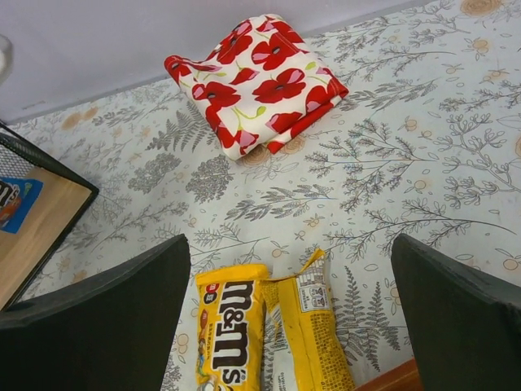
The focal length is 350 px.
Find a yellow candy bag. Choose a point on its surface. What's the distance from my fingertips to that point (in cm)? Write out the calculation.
Where the fingertips would meet: at (289, 243), depth ≈ 14.9 cm
Yellow candy bag: at (231, 305), depth ≈ 27.3 cm
Forward = object depth − fingertip depth = 27.3 − 14.9 = 12.4 cm
Right of the fingertips ≈ -4.6 cm
Down from the fingertips ≈ 6.4 cm
Total distance = √(forward² + right² + down²) = √(12.4² + (-4.6)² + 6.4²) = 14.7 cm
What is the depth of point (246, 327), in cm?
26.1
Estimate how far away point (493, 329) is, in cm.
7.3
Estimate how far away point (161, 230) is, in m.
0.373
